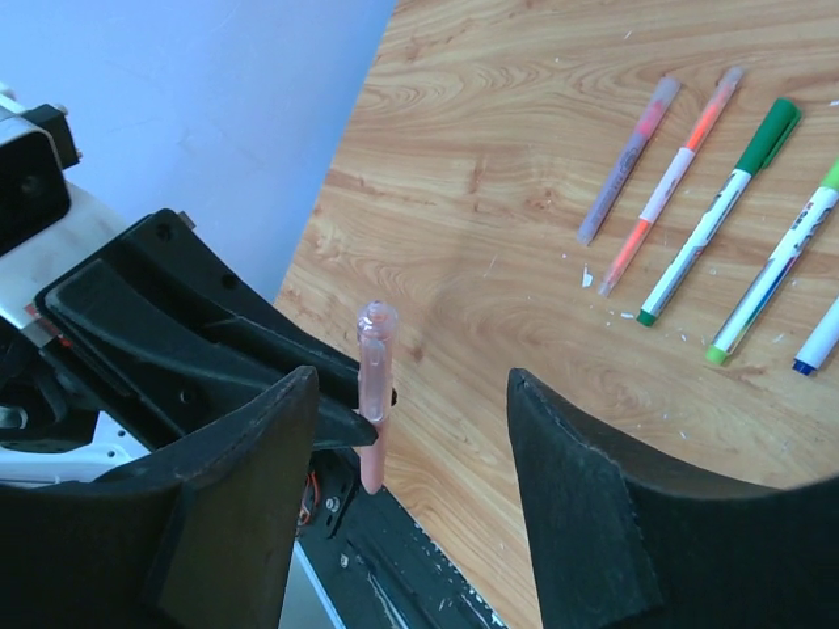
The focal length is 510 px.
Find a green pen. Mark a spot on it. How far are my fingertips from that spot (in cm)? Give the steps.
Where the fingertips would meet: at (393, 378), depth ≈ 14.9 cm
Green pen: at (781, 118), depth ≈ 27.1 cm
Forward = object depth - fingertip depth = 27.1 - 14.9 = 12.2 cm
Right of the fingertips ≈ 20.3 cm
Down from the fingertips ≈ -12.3 cm
Distance = √(forward² + right² + down²) = √(12.2² + 20.3² + (-12.3)²) = 26.7 cm
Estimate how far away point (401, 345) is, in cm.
48.5
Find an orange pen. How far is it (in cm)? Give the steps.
Pixel: (729, 81)
Edge pixels: (601, 294), (738, 67)
Span in pixels = √((738 - 601)² + (294 - 67)²) = 265 px
True span ≈ 15.6 cm
Distance = focal length · true span / span in pixels = 510 · 15.6 / 265 = 30.0 cm
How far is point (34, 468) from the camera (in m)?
0.412
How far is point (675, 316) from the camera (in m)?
0.295
